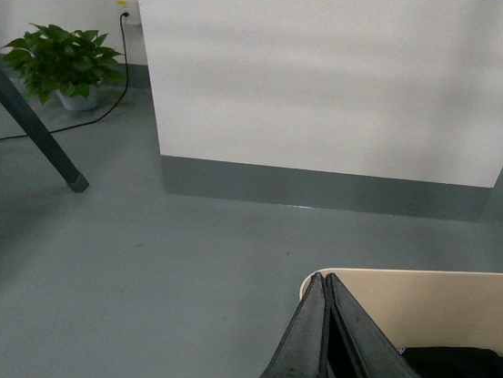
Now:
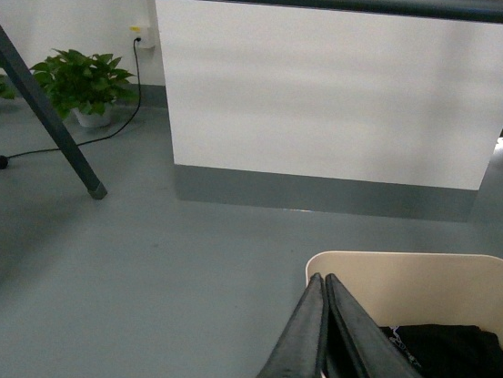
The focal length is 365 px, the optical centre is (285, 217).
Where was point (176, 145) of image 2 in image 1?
[162, 134]
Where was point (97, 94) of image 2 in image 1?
[81, 74]
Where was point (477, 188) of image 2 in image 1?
[491, 185]
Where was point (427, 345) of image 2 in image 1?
[436, 372]
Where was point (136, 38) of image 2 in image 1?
[124, 13]
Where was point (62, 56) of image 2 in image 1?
[42, 31]
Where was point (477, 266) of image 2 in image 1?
[499, 286]
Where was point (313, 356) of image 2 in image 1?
on the gripper
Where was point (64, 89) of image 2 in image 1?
[44, 69]
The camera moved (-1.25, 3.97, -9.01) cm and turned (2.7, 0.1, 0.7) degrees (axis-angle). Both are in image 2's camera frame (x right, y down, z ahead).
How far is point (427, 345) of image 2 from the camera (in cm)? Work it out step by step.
Match in image 1: (436, 372)
Lens distortion: small
Corrected for the turn = (436, 372) rotated by (-2.7, -0.1, -0.7) degrees = (441, 391)
Parallax in y = 391 - 345 = 46 px
Pixels from centre = 391 - 217 = 174 px
Depth = (focal length * move down - pixels from centre * move ahead) / parallax = (365 * 3.97 - 174 * (-9.01)) / 46 = (1449.05 - (-1567.74)) / 46 = 3016.79 / 46 = 65.6 cm
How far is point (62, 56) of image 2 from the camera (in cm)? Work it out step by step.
Match in image 1: (42, 31)
Lens distortion: small
Corrected for the turn = (42, 31) rotated by (-2.7, -0.1, -0.7) degrees = (44, 55)
Parallax in x = 44 - 62 = -18 px
Pixels from centre = 44 - 285 = -241 px
Depth = (focal length * move right - pixels from centre * move ahead) / parallax = (365 * (-1.25) - (-241) * (-9.01)) / (-18) = (-456.25 - 2171.41) / (-18) = -2627.66 / (-18) = 146.0 cm
